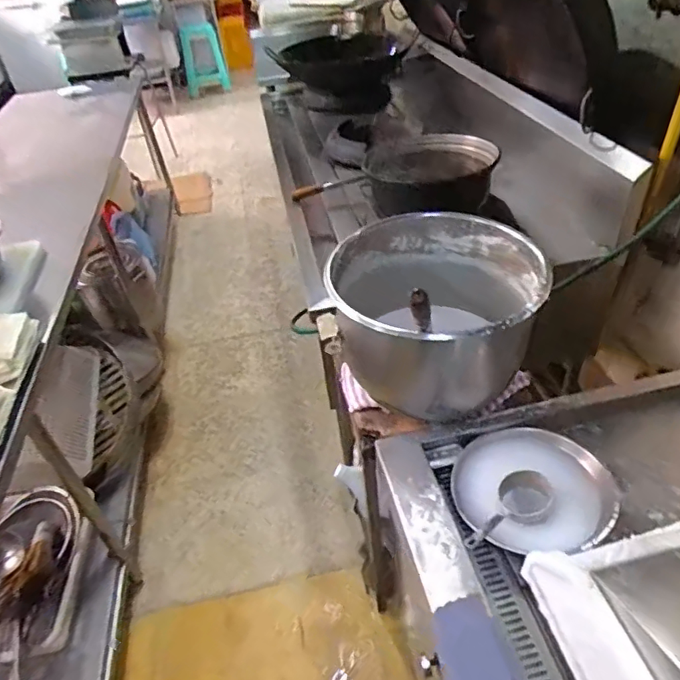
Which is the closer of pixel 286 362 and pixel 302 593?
pixel 302 593

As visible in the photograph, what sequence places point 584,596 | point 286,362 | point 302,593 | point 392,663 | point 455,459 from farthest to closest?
point 286,362 → point 302,593 → point 392,663 → point 455,459 → point 584,596

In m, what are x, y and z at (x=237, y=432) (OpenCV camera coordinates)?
(-0.437, 0.394, 2.274)

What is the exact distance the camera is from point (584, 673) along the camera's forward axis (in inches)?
26.30

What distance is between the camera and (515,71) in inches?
84.09

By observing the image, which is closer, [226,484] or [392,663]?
[392,663]

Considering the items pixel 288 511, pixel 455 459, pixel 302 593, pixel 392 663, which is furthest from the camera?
pixel 288 511

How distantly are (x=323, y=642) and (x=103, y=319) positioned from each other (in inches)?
63.77

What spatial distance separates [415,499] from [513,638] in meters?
0.24

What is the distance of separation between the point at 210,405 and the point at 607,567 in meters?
1.98

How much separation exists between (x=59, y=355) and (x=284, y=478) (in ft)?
2.91

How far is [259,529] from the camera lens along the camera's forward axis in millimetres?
1864

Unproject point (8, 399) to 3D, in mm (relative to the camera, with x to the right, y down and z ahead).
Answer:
(-654, 118, 1048)

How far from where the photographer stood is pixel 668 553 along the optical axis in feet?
2.31

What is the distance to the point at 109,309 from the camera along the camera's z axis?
2.38 m

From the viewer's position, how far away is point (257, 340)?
8.761 ft

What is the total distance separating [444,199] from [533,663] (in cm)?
104.5

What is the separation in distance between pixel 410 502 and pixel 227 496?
1295 mm

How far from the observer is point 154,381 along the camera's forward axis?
215.5 centimetres

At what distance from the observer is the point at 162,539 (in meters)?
1.82

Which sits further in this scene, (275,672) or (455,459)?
(275,672)

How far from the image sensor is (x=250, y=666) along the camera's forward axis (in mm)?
1523

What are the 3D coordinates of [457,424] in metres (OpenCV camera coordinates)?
(0.227, 0.164, 1.029)
